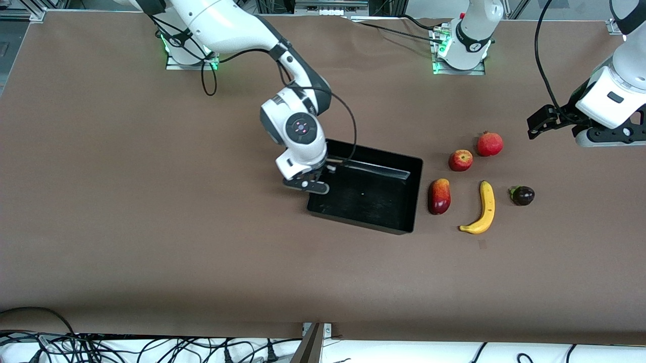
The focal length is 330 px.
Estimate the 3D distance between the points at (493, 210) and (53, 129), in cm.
153.2
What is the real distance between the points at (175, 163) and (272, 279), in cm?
52.1
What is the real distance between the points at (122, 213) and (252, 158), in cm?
45.4
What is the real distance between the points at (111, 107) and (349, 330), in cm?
113.3
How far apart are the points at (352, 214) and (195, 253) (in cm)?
51.0
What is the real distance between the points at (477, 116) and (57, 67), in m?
1.59
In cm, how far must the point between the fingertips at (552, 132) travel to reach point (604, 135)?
19.6
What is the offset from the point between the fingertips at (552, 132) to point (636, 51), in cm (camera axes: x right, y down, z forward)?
-5.9, -7.3, -24.6
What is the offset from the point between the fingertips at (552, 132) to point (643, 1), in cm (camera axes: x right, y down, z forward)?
-7.0, -12.9, -26.7
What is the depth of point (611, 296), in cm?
99.6
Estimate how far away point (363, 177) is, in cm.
111.3
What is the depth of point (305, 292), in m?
1.00
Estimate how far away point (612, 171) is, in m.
1.12
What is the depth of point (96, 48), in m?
1.29
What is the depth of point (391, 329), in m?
0.96
